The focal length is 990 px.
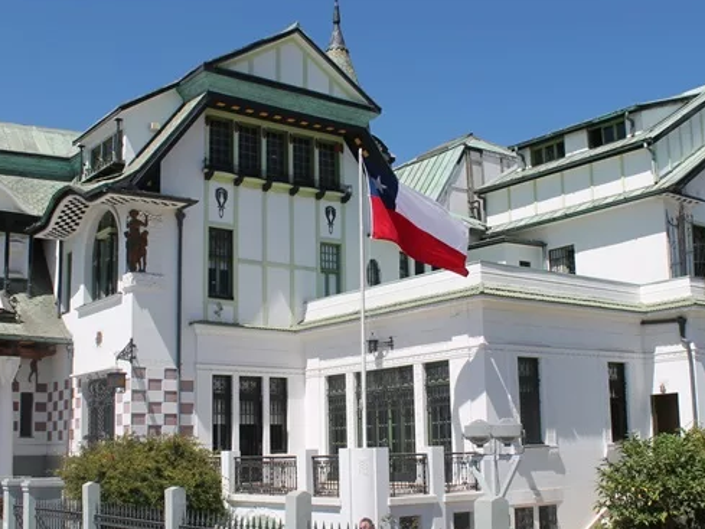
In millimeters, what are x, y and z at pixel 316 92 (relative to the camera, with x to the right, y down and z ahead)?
(-1010, -4802, 27911)

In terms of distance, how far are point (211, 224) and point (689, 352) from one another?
1276 cm

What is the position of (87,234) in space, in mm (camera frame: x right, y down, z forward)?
(-7327, -835, 27364)

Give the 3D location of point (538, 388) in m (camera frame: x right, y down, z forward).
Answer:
(4.34, 2.89, 23.06)

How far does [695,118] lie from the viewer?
30509 mm

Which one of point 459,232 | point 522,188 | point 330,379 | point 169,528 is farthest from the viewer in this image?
point 522,188

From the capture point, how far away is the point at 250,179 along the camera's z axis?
26967 mm

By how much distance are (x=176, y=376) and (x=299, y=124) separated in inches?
317

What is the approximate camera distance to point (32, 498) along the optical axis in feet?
56.0

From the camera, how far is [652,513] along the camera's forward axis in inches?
778

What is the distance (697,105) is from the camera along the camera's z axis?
30.4 meters

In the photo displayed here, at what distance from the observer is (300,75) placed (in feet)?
91.7

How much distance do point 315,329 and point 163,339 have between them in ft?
13.3

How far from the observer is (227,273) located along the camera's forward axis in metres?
26.4

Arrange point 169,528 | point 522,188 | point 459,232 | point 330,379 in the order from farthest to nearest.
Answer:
point 522,188
point 330,379
point 459,232
point 169,528

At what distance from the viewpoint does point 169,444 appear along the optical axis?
67.6 feet

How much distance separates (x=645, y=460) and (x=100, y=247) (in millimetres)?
15231

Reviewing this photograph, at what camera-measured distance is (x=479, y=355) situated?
2200 cm

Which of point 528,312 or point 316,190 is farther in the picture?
point 316,190

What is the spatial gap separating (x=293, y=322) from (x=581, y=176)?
10.5 metres

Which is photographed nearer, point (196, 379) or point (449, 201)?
point (196, 379)

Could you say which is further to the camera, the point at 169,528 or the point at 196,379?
the point at 196,379

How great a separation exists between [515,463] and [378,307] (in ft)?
18.0
